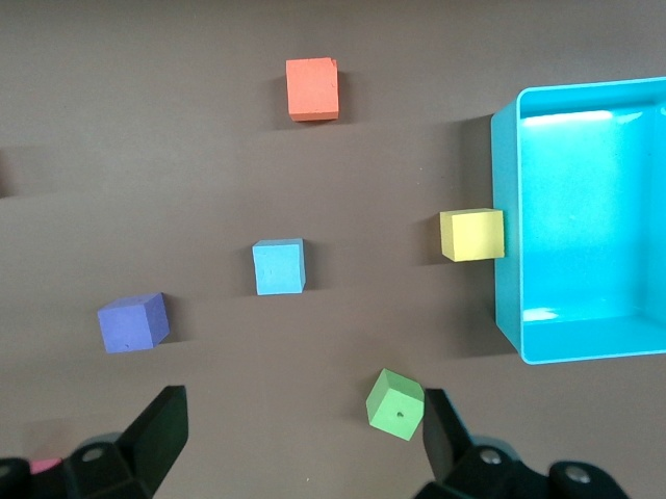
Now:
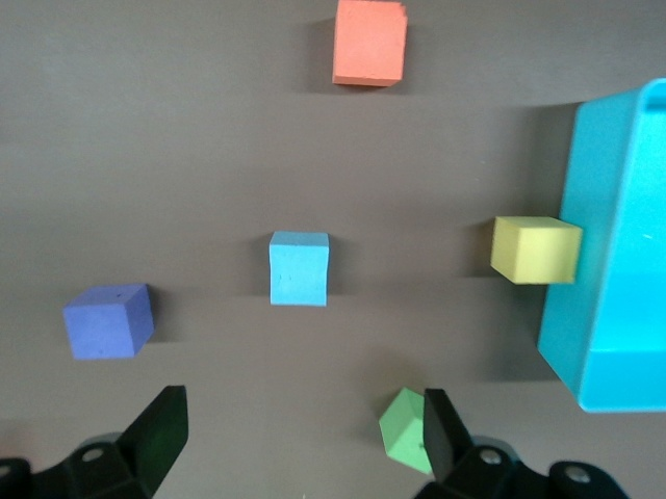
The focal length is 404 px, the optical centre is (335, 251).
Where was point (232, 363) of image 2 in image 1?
[235, 355]
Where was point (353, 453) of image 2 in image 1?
[346, 434]
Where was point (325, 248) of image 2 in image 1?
[297, 246]
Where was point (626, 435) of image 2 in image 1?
[595, 401]
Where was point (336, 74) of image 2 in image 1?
[290, 113]
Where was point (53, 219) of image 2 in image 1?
[89, 246]
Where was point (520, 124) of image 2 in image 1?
[447, 136]
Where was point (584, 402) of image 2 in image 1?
[526, 357]
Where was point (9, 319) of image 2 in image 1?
[56, 330]
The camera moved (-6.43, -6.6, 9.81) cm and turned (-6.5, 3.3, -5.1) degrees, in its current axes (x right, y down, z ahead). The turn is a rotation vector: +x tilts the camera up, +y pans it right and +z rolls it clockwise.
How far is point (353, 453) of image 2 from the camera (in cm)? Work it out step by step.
Same point in image 1: (346, 434)
Lens distortion: small
Without the rotation = (346, 434) rotated by (6.5, -3.3, 5.1) degrees = (309, 381)
Disparity in y = 381 − 453 = -72 px
Pixels from centre = 381 − 251 = 130 px
Depth = (focal length × move down − pixels from centre × move ahead) / disparity = (404 × (-6.6) − 130 × 9.81) / (-72) = (-2666.4 − 1275.3) / (-72) = -3941.7 / (-72) = 54.7 cm
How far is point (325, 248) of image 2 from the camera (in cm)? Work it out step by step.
Same point in image 1: (297, 246)
Lens distortion: small
Without the rotation = (297, 246) rotated by (6.5, -3.3, 5.1) degrees = (276, 195)
Disparity in y = 195 − 248 = -53 px
Pixels from centre = 195 − 251 = -56 px
Depth = (focal length × move down − pixels from centre × move ahead) / disparity = (404 × (-6.6) − (-56) × 9.81) / (-53) = (-2666.4 − (-549.36)) / (-53) = -2117.04 / (-53) = 39.9 cm
